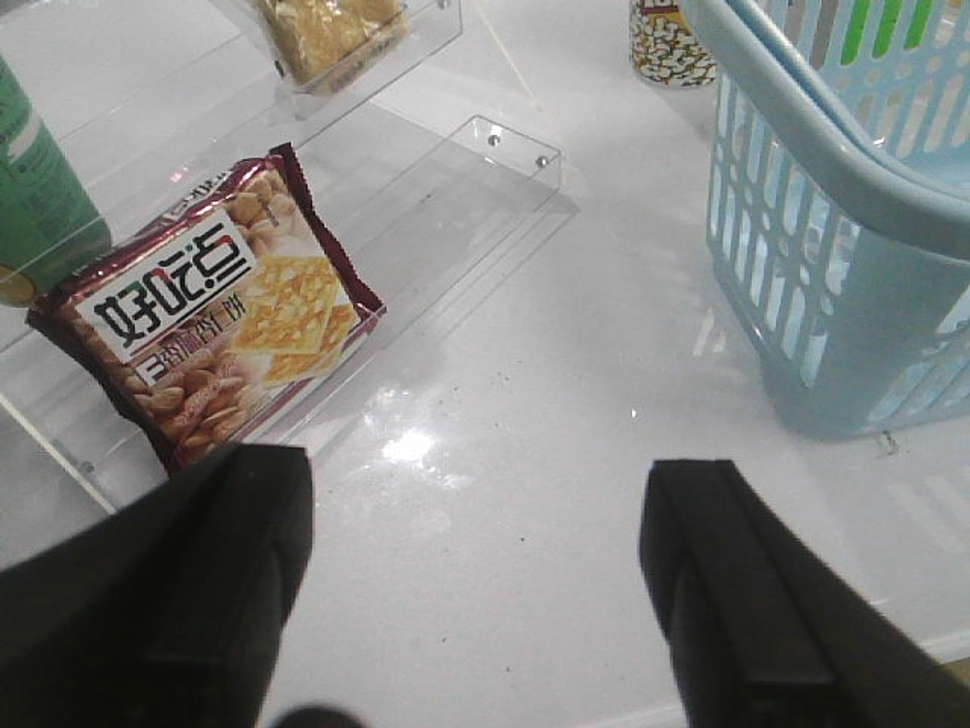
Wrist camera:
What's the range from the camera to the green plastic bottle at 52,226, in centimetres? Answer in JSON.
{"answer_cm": 34.1}
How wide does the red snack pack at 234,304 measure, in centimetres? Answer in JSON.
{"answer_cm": 13.7}
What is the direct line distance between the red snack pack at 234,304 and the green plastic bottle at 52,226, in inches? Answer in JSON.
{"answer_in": 3.4}
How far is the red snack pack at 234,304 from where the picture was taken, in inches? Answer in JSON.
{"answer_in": 14.7}
